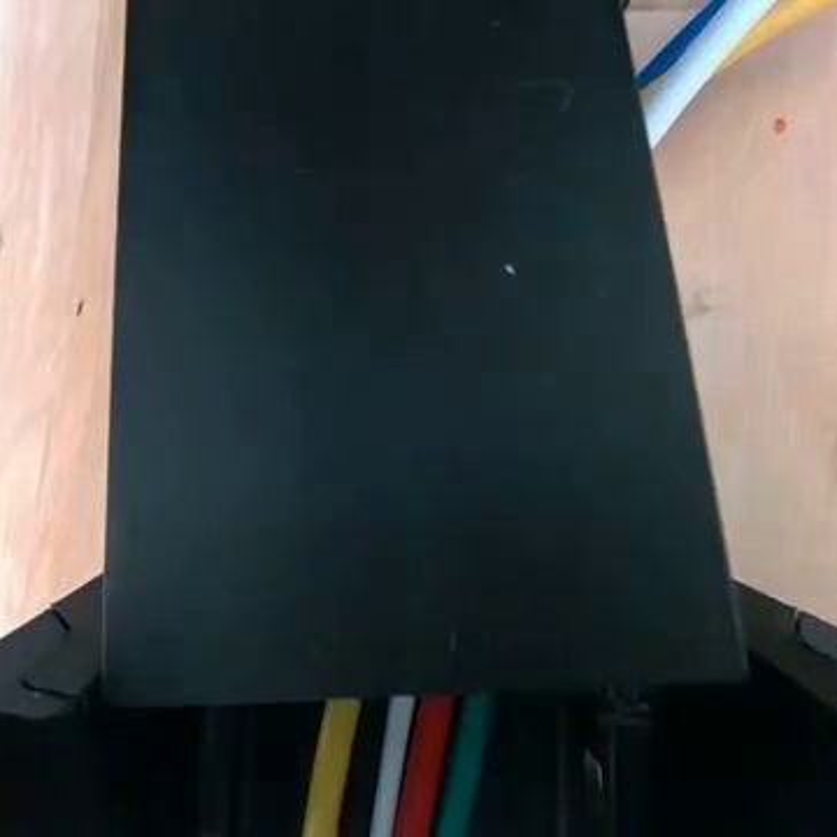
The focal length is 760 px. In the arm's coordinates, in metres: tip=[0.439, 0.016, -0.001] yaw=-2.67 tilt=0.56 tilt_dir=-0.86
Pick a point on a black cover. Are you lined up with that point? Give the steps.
Black cover: pixel (412, 498)
Spot straight below the gripper: (407, 555)
Gap right in the picture ~ 0.003 m
Gap up in the picture ~ 0.004 m
Picture right, in the arm's axes = (cos(yaw), sin(yaw)) = (cos(-2.67), sin(-2.67)) = (-0.891, -0.454)
Picture up, in the arm's axes = (-sin(yaw), cos(yaw)) = (0.454, -0.891)
Move = gap right * picture right + gap up * picture up = 0.003 * (-0.891, -0.454) + 0.004 * (0.454, -0.891) = (-0.001, -0.005) m
Target = tip + move = (0.439, 0.016) + (-0.001, -0.005) = (0.438, 0.011) m
Distance to move = sqrt((-0.001)**2 + (-0.005)**2) = 0.005 m
Lined up (within 0.02 m)? 0.005 < 0.02, so yes
